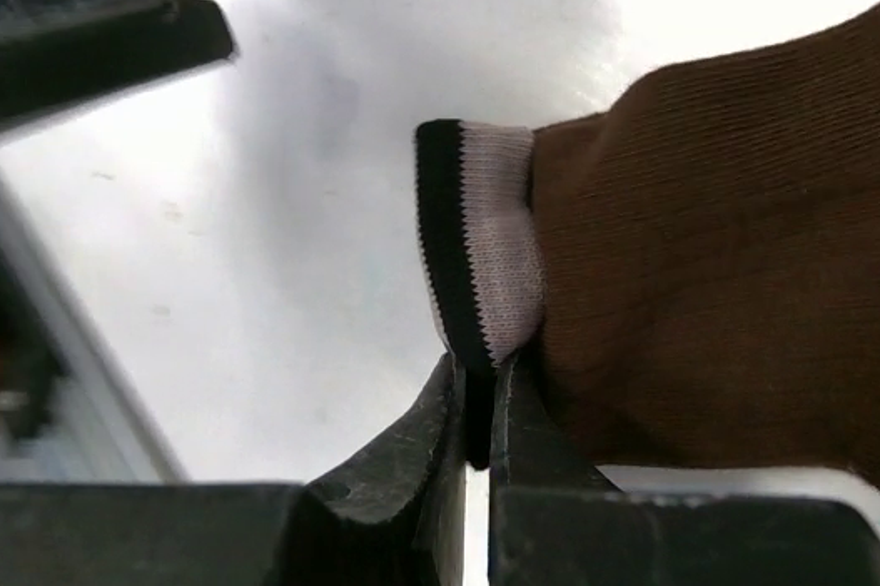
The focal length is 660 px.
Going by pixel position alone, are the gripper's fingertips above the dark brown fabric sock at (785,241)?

No.

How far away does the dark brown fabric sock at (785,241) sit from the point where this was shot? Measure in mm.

The dark brown fabric sock at (785,241) sits about 118 mm away.

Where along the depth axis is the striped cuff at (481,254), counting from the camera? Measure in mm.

About 133 mm.

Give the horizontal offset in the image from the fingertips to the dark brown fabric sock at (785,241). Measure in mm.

Roughly 55 mm to the right.

